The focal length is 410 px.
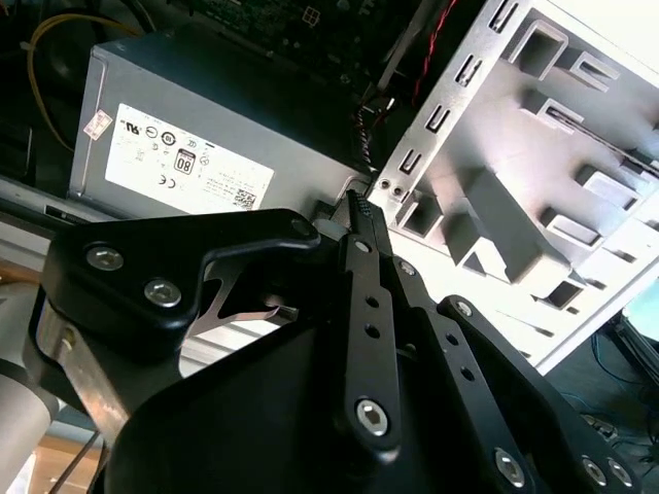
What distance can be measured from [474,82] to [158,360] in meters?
0.155

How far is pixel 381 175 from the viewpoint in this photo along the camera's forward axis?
18.9 cm

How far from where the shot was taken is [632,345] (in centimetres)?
110.4

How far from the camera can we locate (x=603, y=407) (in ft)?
5.768

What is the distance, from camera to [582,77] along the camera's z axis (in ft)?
0.975

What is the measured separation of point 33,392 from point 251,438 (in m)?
0.437

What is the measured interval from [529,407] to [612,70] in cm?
30.8

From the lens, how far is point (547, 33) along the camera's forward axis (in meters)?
0.273

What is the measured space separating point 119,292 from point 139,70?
14.5cm

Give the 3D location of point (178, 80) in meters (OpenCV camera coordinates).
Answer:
(-0.069, -0.075, 0.186)

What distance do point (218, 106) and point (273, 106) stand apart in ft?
0.142

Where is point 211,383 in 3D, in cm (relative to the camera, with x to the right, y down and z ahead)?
(-1.9, 2.3, 6.8)

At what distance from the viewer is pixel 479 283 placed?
1.430 feet

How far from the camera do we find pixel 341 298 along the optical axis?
9.5cm

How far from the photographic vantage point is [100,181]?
208mm

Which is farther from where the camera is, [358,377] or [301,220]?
[301,220]

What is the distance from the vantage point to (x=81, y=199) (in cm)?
21.3

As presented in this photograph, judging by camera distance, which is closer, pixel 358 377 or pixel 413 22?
pixel 358 377

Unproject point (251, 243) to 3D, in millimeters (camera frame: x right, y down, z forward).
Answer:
(-19, 0, 101)

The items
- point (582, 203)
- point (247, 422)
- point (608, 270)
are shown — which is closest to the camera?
point (247, 422)

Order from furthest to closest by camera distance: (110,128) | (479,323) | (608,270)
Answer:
(608,270), (110,128), (479,323)

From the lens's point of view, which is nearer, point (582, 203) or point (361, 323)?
point (361, 323)

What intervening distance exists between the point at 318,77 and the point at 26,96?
0.220 meters
